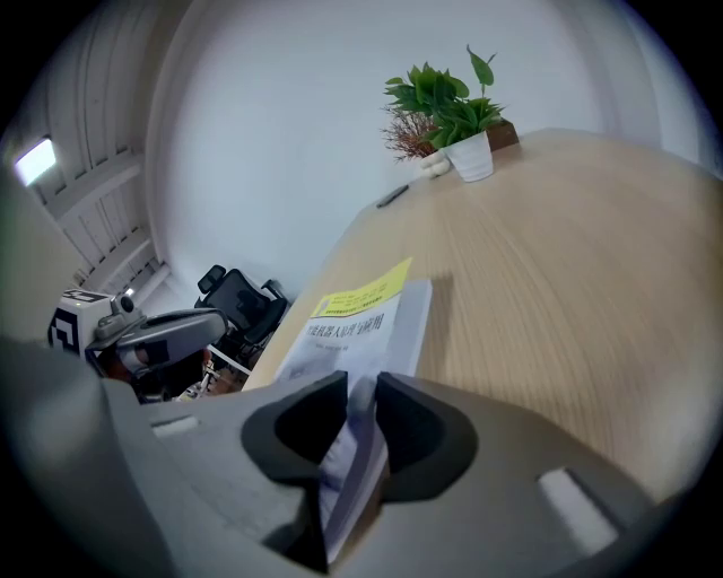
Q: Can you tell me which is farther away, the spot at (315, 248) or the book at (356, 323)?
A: The spot at (315, 248).
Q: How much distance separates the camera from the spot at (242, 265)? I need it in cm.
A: 156.6cm.
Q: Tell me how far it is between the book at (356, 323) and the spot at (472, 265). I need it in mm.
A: 143mm.
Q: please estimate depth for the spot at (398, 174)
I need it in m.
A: 0.702m.
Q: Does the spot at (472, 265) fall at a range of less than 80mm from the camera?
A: No.
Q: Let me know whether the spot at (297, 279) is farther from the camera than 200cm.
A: No.
